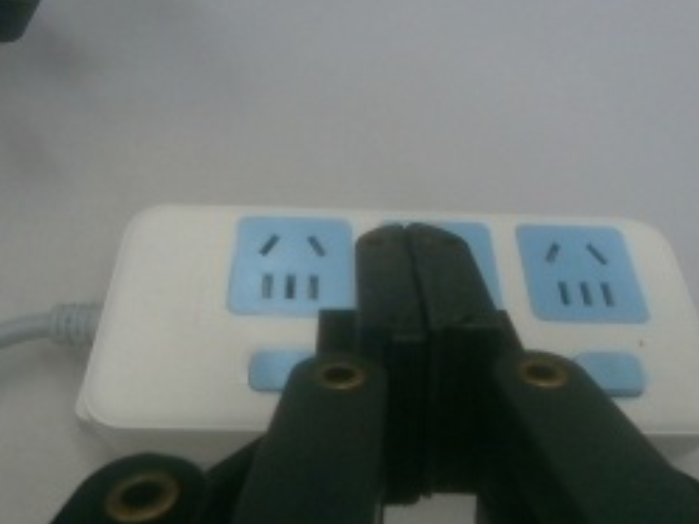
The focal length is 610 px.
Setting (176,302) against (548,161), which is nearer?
(176,302)

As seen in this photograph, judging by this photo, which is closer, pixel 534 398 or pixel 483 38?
pixel 534 398

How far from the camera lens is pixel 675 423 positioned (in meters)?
0.154

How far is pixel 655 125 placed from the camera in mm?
259

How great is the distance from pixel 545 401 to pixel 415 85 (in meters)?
0.217

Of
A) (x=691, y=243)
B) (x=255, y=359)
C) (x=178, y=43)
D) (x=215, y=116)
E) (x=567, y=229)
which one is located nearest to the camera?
(x=255, y=359)

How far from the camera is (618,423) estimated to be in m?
0.064

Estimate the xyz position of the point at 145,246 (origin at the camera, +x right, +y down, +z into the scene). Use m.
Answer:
(-0.059, -0.005, 0.176)

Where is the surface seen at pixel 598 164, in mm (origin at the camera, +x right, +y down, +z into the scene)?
(101, -39, 244)

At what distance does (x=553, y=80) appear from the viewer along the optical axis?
0.272 metres

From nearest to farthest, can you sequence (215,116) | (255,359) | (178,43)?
(255,359) < (215,116) < (178,43)

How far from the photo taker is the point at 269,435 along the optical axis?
6.4 centimetres

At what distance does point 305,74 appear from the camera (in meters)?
0.264

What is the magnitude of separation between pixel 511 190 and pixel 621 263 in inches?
2.47

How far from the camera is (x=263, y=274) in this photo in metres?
0.172

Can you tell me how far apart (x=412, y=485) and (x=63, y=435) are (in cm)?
12.7

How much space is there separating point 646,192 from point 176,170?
0.182 m

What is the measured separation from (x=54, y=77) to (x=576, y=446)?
26.1 cm

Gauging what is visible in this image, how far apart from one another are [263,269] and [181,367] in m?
0.035

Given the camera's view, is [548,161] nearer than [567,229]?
No

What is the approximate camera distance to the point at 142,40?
0.271m

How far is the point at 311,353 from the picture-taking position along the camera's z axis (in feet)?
0.522

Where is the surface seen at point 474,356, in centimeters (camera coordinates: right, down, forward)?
(1.7, 1.3, 8.3)
